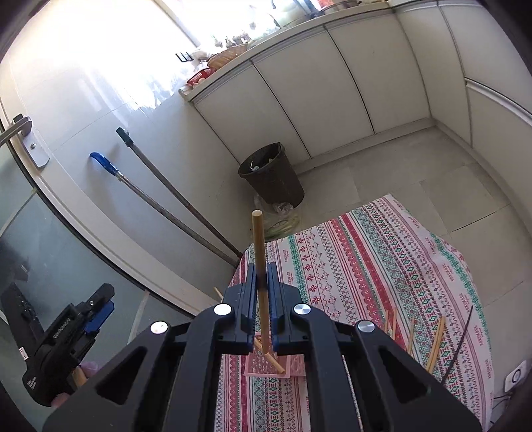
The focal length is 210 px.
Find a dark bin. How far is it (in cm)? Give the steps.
Location: (276, 182)
Edges: (253, 188), (293, 170)
Size in the image = sqrt((293 - 253)**2 + (188 - 170)**2) = 44 px
Physical size ~ 21.6 cm
Distance from the camera = focal length * physical size / size in the image = 210 * 21.6 / 44 = 103.1 cm
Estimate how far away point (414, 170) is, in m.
0.748
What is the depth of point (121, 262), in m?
0.373
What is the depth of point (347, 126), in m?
0.948
